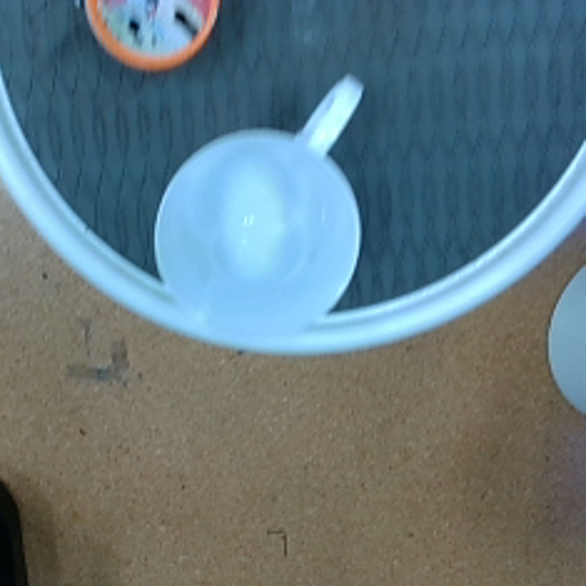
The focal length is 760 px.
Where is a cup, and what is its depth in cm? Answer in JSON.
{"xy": [258, 238], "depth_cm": 33.3}
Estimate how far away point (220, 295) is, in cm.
27.7
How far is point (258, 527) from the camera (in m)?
0.59
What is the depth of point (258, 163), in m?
0.30
